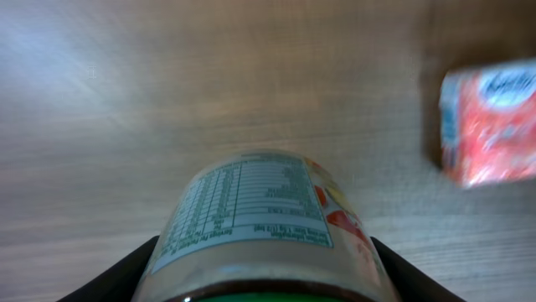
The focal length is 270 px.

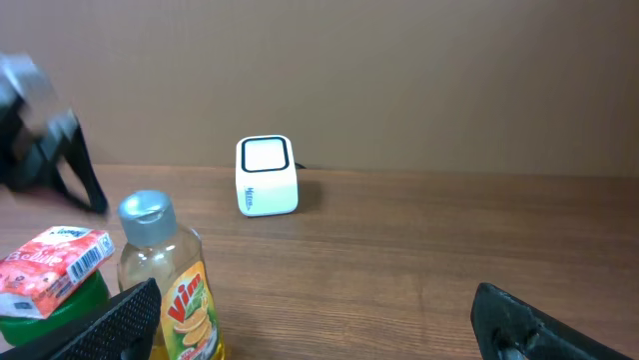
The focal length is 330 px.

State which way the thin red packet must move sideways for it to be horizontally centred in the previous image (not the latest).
Left
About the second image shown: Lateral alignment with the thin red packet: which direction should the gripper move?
Left
